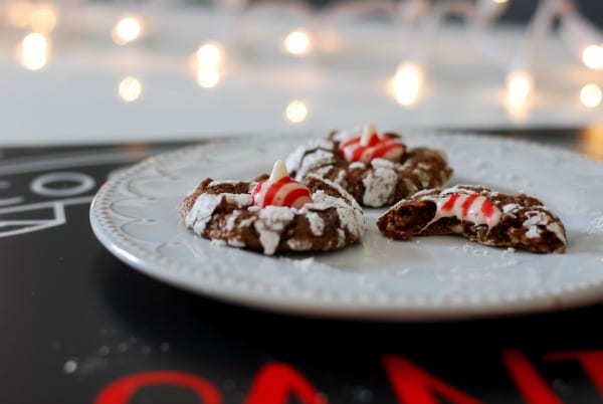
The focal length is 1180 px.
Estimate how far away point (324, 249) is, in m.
0.371
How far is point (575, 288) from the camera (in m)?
0.345
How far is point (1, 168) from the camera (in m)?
0.453
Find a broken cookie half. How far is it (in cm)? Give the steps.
Pixel: (475, 219)
Edges: (381, 215), (564, 227)
Apparent size = sqrt((564 - 381)**2 + (227 - 215)**2) = 183 px
Physical size ~ 6.0 cm
Distance from the camera = focal length * physical size / apparent size = 1180 * 6.0 / 183 = 38.7 cm
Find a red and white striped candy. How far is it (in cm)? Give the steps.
Pixel: (468, 209)
Edges: (437, 205), (501, 214)
Apparent size = sqrt((501 - 437)**2 + (214 - 205)**2) = 65 px
Physical size ~ 2.1 cm
Distance from the camera = focal length * physical size / apparent size = 1180 * 2.1 / 65 = 38.1 cm
